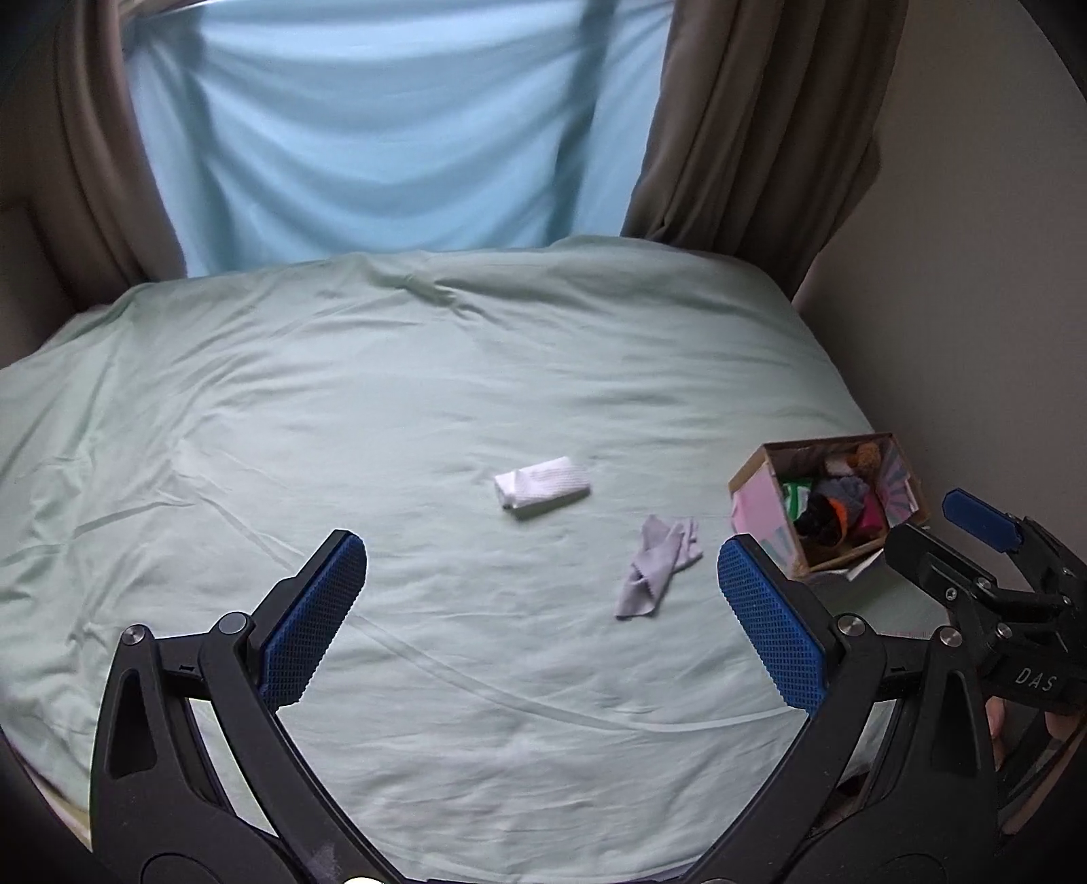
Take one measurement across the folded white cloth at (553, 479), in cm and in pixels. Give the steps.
Physical size: about 11.8 cm
Opposite edges: (498, 492), (585, 472)
Size in the image = sqrt((585 - 498)^2 + (492 - 472)^2) = 89 px
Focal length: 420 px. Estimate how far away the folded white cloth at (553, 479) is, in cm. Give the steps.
Distance from the camera = focal length * physical size / size in the image = 420 * 11.8 / 89 = 55.7 cm
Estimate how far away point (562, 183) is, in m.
0.888
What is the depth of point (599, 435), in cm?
60.7
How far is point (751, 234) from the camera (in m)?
0.912
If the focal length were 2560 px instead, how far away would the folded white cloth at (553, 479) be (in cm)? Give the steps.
Distance from the camera = focal length * physical size / size in the image = 2560 * 11.8 / 89 = 339.4 cm
